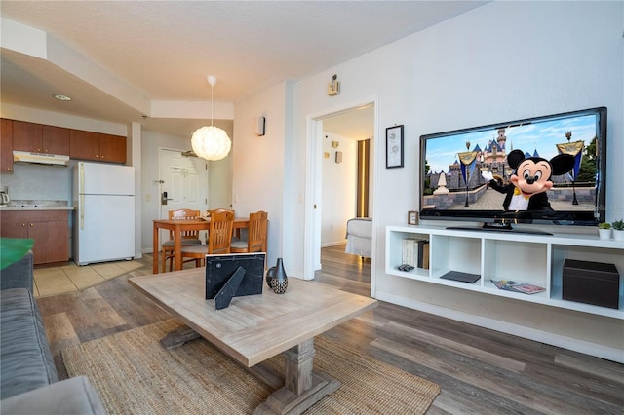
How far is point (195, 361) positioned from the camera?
1699 mm

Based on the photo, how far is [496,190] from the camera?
82.6 inches

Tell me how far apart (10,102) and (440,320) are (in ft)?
20.0

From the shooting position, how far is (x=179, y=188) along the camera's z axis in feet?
19.5

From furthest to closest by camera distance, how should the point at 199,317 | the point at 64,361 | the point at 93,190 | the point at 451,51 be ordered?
1. the point at 93,190
2. the point at 451,51
3. the point at 64,361
4. the point at 199,317

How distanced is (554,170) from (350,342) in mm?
1763

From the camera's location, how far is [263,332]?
112 centimetres

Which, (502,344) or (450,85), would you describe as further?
(450,85)

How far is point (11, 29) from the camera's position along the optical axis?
257 cm

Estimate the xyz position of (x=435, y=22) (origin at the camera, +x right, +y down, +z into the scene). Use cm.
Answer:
(107, -161, 247)

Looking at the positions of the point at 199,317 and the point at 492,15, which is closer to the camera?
the point at 199,317

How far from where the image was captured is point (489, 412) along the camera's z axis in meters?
1.31

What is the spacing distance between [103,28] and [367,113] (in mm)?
3608

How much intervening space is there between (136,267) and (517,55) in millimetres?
4995

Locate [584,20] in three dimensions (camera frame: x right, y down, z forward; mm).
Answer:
(1767, -1210, 1844)

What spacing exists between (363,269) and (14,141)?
5.26 metres

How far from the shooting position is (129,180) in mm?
4609

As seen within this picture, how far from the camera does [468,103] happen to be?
91.1 inches

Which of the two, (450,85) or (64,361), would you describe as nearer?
(64,361)

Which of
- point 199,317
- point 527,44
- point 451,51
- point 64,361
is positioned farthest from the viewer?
point 451,51

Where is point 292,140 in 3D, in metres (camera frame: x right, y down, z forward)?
(-0.25, -0.89, 3.79)

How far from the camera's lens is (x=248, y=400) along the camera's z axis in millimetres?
1370

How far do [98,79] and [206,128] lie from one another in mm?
1370
